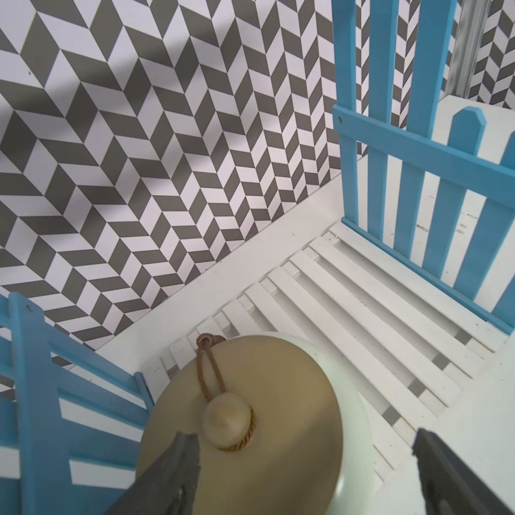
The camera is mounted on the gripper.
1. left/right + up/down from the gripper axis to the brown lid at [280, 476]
Move the gripper 6 millimetres to the left and 39 millimetres down.
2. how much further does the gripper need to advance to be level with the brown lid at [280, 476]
The brown lid at [280, 476]: 11 millimetres.
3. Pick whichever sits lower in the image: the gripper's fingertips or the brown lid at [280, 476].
The brown lid at [280, 476] is lower in the image.
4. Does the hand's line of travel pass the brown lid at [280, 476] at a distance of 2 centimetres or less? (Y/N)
N.
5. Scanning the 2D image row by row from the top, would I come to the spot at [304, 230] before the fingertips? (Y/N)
Y.
